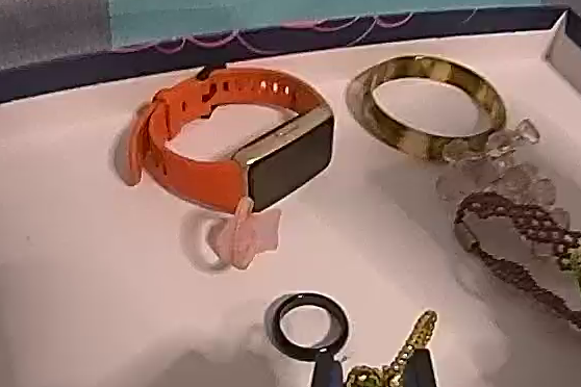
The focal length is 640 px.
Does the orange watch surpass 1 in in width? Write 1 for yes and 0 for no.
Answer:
1
